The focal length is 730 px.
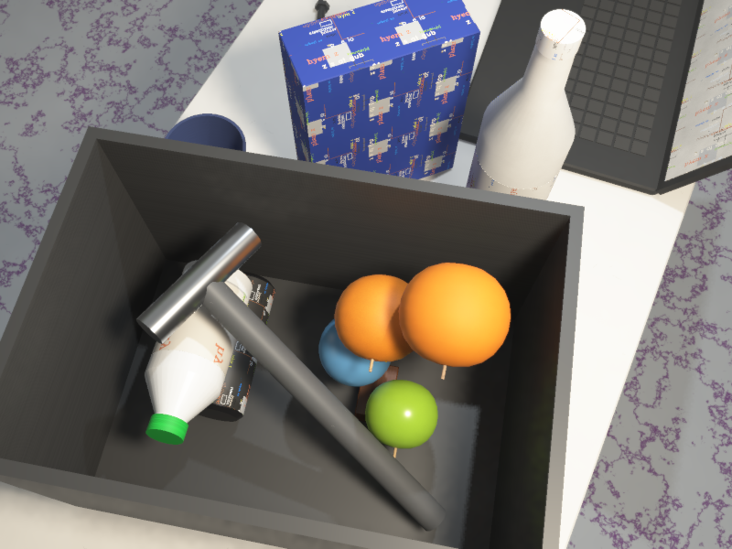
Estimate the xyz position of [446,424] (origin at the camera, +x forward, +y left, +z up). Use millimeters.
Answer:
(690, -76, -141)

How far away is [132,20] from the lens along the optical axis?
2.014 m

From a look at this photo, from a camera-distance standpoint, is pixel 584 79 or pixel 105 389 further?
pixel 584 79

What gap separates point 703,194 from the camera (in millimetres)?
1796

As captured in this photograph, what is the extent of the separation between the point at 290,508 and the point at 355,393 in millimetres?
120

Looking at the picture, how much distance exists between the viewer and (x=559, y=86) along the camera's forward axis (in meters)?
0.535

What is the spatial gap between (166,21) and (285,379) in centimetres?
169.7

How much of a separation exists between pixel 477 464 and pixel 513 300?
0.509 feet

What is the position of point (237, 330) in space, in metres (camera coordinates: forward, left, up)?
(0.571, 0.100, -0.044)

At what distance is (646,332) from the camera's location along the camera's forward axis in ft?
5.414

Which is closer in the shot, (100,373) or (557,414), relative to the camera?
(557,414)

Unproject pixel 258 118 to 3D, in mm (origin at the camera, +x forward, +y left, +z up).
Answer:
(834, 122, 177)

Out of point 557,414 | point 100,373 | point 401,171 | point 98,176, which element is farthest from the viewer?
point 401,171

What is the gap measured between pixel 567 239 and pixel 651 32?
470mm

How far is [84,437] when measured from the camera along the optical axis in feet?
2.077

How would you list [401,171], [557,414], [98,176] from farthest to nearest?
[401,171], [98,176], [557,414]

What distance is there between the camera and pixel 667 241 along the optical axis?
77.2cm

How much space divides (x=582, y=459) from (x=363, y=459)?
0.216 meters

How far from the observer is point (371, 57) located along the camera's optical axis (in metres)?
0.600

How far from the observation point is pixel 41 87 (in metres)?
1.922

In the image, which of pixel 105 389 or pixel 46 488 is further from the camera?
pixel 105 389

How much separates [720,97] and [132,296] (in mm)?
627

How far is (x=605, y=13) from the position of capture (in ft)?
2.892
